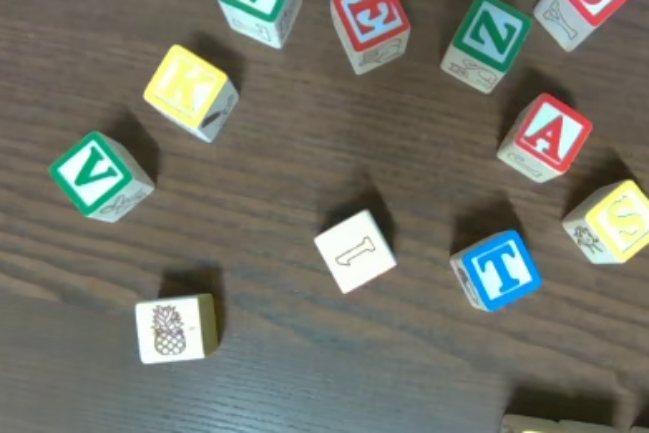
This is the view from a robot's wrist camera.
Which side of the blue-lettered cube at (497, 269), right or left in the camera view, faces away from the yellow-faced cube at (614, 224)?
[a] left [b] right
[a] left
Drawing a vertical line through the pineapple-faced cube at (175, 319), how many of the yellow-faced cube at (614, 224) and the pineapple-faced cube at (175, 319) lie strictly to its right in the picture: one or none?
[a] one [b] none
[a] one
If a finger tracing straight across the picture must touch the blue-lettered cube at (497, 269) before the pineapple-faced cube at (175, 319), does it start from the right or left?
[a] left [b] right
[b] right
